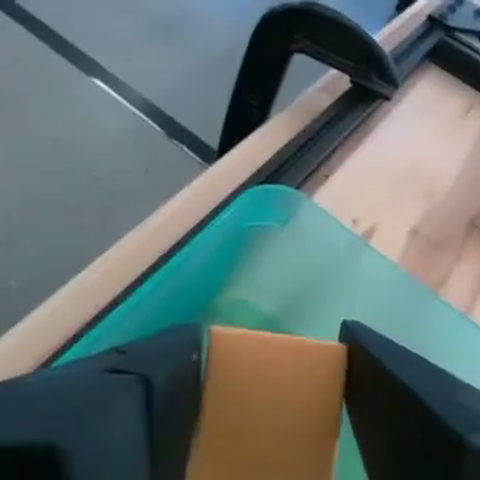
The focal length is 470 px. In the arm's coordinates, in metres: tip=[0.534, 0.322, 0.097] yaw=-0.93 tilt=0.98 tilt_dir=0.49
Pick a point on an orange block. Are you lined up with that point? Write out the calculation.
Orange block: at (260, 411)
Spot straight below the gripper: (272, 345)
Error right in the picture ~ -0.005 m
Error up in the picture ~ -0.018 m
Picture right, in the arm's axes = (cos(yaw), sin(yaw)) = (cos(-0.93), sin(-0.93)) = (0.598, -0.802)
Picture up, in the arm's axes = (-sin(yaw), cos(yaw)) = (0.802, 0.598)
Move = error right * picture right + error up * picture up = -0.005 * (0.598, -0.802) + (-0.018) * (0.802, 0.598) = (-0.017, -0.007) m
Target = tip + move = (0.534, 0.322) + (-0.017, -0.007) = (0.517, 0.315) m
Distance to move = sqrt((-0.017)**2 + (-0.007)**2) = 0.018 m
Lined up (within 0.02 m)? 0.018 < 0.02, so yes
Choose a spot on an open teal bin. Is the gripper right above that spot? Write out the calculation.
Open teal bin: at (397, 312)
Spot straight below the gripper: (272, 345)
Error right in the picture ~ 0.062 m
Error up in the picture ~ 0.038 m
Picture right, in the arm's axes = (cos(yaw), sin(yaw)) = (cos(-0.93), sin(-0.93)) = (0.598, -0.802)
Picture up, in the arm's axes = (-sin(yaw), cos(yaw)) = (0.802, 0.598)
Move = error right * picture right + error up * picture up = 0.062 * (0.598, -0.802) + 0.038 * (0.802, 0.598) = (0.068, -0.027) m
Target = tip + move = (0.534, 0.322) + (0.068, -0.027) = (0.602, 0.295) m
Distance to move = sqrt(0.068**2 + (-0.027)**2) = 0.073 m
Lined up (within 0.02 m)? 0.073 >= 0.02, so no
